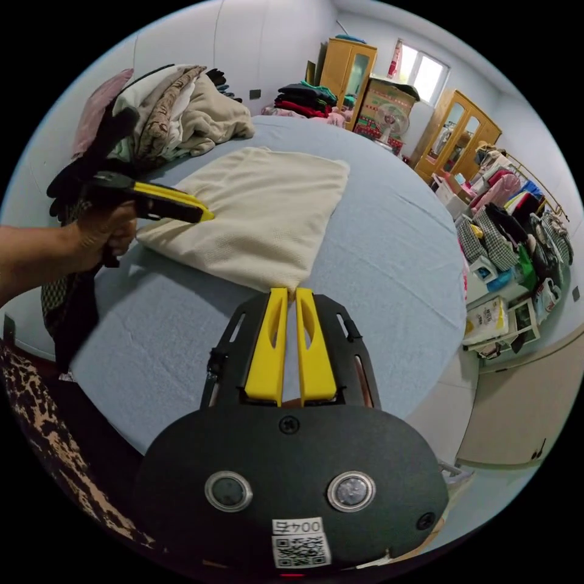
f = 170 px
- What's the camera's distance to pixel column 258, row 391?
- ~6.0 cm
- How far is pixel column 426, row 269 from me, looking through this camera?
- ~26.8 cm
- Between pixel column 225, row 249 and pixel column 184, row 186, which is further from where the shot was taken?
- pixel column 184, row 186
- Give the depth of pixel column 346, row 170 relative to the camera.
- ~34.7 cm
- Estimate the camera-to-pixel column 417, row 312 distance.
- ~23.1 cm
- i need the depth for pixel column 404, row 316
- ~22.5 cm
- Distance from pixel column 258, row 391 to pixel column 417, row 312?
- ~27.6 cm
